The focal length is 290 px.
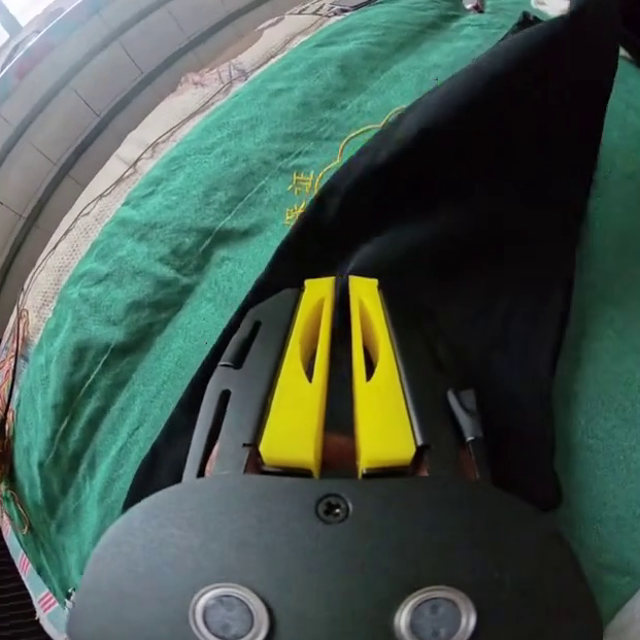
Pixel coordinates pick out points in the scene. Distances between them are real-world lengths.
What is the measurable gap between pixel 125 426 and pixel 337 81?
0.485 m

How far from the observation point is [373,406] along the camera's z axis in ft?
0.247

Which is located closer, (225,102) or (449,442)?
(449,442)

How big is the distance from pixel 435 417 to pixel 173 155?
0.415 metres

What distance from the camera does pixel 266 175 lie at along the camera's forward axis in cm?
28.4

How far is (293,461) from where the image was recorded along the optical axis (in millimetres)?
66

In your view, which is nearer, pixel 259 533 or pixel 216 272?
pixel 259 533

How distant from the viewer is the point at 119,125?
0.750 metres

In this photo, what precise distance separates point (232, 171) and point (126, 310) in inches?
7.74

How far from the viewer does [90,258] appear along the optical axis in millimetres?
321

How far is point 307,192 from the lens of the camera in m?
0.268

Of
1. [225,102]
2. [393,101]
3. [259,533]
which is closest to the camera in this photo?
[259,533]

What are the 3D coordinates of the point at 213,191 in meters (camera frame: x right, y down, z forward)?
(-0.120, -0.139, 0.289)

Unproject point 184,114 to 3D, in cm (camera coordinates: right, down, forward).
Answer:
(-23.9, -33.8, 38.4)

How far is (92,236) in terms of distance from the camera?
365 mm

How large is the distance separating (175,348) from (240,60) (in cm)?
53.3

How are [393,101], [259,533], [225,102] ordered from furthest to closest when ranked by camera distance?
[225,102] → [393,101] → [259,533]

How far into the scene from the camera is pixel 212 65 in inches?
16.68

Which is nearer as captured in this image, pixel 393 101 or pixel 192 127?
pixel 393 101

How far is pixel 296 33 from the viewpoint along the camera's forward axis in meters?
0.383

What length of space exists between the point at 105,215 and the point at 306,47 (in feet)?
1.374

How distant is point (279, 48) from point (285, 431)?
1.982 feet

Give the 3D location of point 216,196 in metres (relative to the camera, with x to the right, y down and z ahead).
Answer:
(-0.115, -0.132, 0.288)
